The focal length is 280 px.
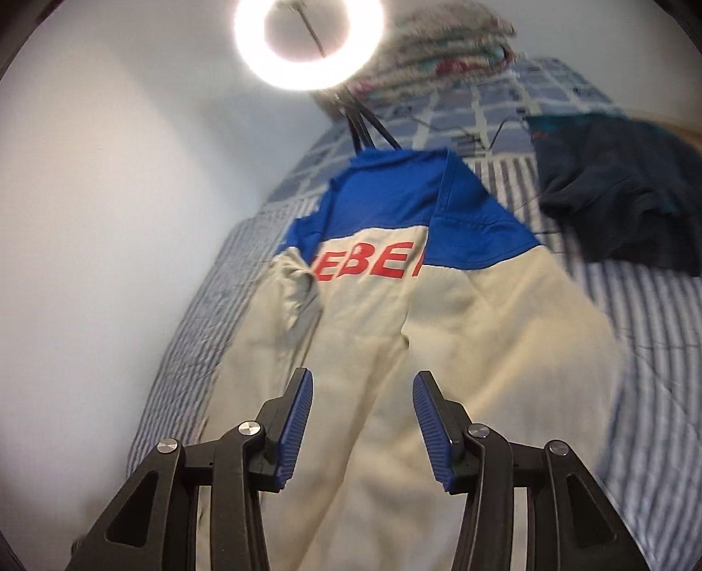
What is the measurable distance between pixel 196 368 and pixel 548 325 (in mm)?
511

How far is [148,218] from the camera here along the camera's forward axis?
1.822ft

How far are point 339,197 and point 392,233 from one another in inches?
6.74

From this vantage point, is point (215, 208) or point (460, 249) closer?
point (460, 249)

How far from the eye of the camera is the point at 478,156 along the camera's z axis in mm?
417

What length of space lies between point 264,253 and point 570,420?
0.542 meters

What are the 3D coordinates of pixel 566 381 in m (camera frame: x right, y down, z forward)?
(0.165, 0.072, 0.159)

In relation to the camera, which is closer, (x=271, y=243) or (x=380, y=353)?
(x=380, y=353)

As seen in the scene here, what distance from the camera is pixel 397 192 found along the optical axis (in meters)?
0.414

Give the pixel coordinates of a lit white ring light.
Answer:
(308, 34)

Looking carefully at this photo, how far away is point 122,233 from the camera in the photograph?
19.69 inches

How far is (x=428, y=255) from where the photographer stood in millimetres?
307

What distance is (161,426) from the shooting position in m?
0.402

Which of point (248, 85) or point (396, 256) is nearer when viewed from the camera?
point (396, 256)

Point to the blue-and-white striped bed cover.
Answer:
[669,341]

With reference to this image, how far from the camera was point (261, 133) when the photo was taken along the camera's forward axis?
824 mm

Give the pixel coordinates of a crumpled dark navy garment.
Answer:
(627,189)

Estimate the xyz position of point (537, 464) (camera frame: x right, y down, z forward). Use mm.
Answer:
(55, 52, 56)

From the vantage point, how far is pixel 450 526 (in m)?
0.134

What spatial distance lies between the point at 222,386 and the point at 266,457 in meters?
0.306
